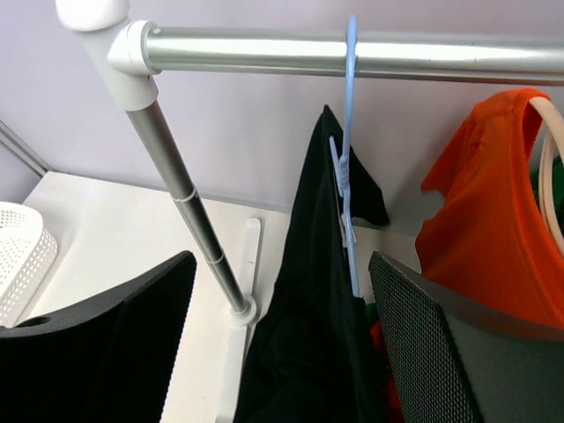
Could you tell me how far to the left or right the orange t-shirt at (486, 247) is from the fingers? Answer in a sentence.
To line the gripper up with the orange t-shirt at (486, 247), it needs to move 16.7 cm to the right.
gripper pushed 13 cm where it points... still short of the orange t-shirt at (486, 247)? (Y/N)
N.
